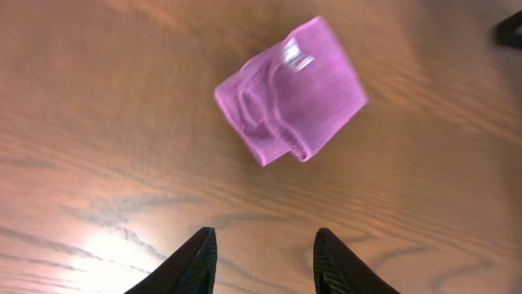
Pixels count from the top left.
Q: Please give the three-axis offset from the jaws to the small white tag located at column 296, row 60.
A: right by 0.036 m, up by 0.030 m and forward by 0.227 m
Q: Robot, how far forward along the gripper's pointing direction is the cloth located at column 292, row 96 from your fingertips?
A: 0.212 m
Q: Which way is the cloth from the fingertips, left or right, and how far?
A: right by 0.032 m
